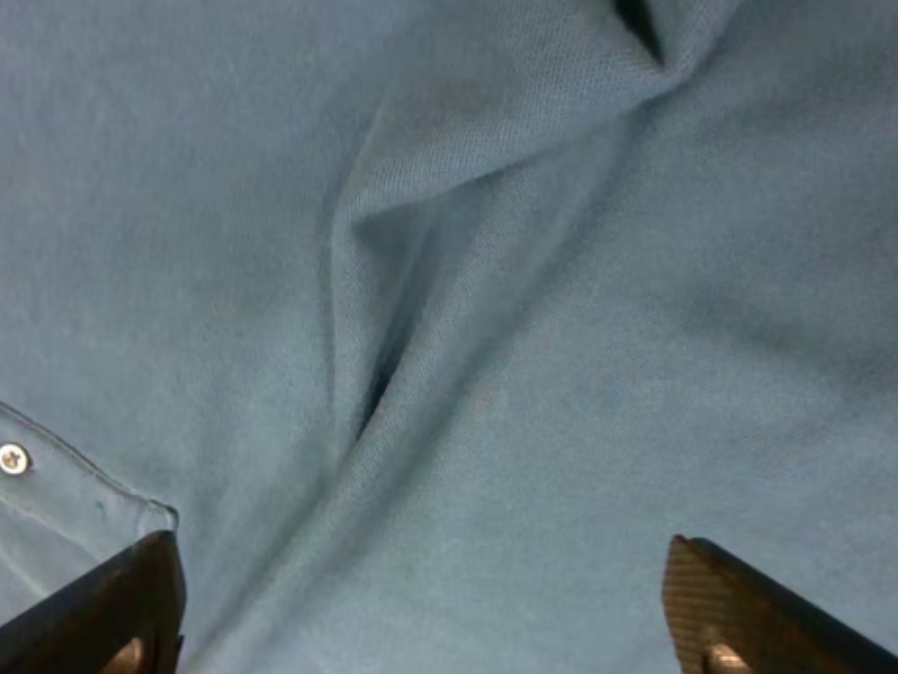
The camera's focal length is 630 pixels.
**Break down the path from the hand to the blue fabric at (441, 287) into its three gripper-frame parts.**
right by 0 cm / up by 0 cm / forward by 11 cm

